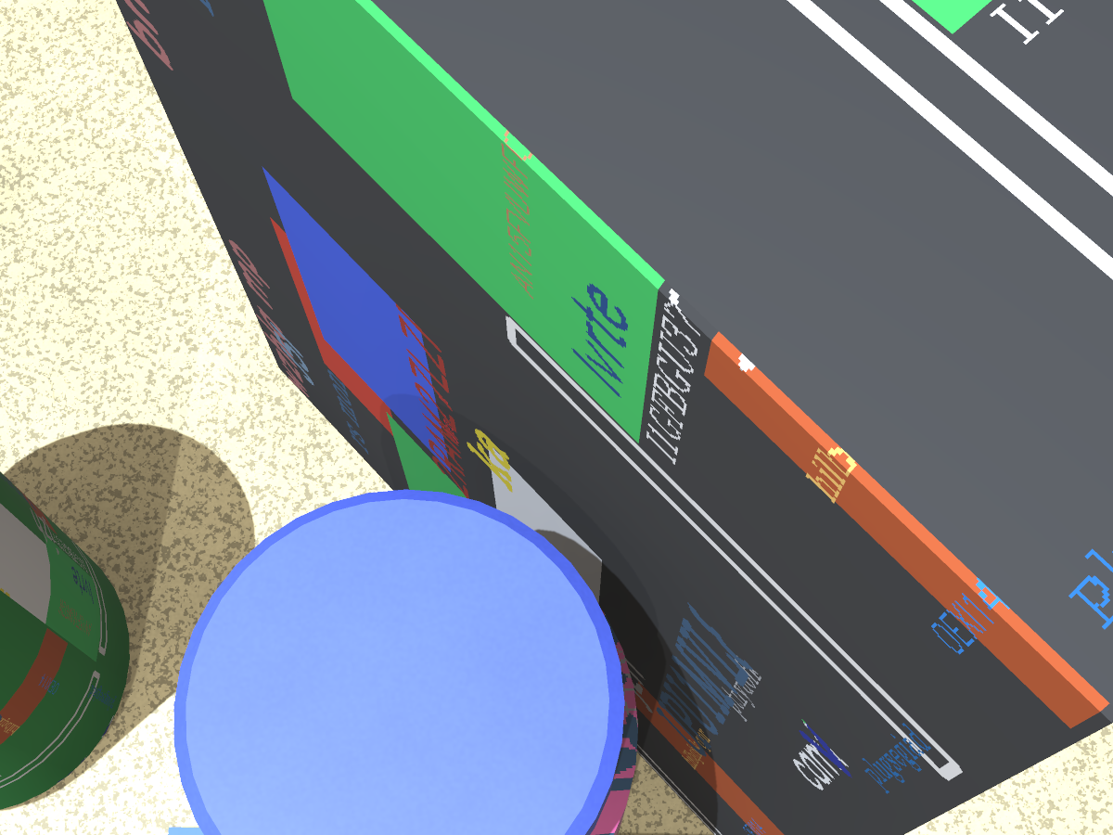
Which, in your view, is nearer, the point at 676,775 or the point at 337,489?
the point at 676,775

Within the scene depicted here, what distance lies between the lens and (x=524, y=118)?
5.81 inches

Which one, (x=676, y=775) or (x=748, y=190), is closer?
(x=748, y=190)

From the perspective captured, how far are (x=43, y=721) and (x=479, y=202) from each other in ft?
0.616

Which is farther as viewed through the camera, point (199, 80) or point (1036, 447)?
point (199, 80)

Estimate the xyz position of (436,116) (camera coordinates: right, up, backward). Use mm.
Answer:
(-12, 30, -158)

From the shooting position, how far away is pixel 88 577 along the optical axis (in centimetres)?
32.5

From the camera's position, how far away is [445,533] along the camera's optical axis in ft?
0.680

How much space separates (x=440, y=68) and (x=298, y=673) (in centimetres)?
8.6

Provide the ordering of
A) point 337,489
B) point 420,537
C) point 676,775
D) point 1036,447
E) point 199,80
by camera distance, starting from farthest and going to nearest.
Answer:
point 337,489 → point 676,775 → point 199,80 → point 420,537 → point 1036,447

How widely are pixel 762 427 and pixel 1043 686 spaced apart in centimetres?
3.3

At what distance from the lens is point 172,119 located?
268mm

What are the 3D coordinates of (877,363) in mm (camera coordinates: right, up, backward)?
(28, 5, -139)

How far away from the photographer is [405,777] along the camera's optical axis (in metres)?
0.196

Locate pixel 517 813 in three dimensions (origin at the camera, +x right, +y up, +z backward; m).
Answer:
(-0.005, -0.049, -0.194)

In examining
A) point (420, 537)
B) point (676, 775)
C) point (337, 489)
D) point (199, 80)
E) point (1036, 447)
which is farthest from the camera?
point (337, 489)

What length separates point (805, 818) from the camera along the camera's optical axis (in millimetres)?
250

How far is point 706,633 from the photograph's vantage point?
0.714 ft

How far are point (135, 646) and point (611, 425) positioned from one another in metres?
0.204

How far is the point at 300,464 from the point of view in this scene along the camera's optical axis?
0.369 metres

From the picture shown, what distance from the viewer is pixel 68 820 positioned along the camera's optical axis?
34.1 cm

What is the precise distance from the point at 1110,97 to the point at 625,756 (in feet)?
0.362

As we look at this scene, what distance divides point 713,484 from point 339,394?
173 mm
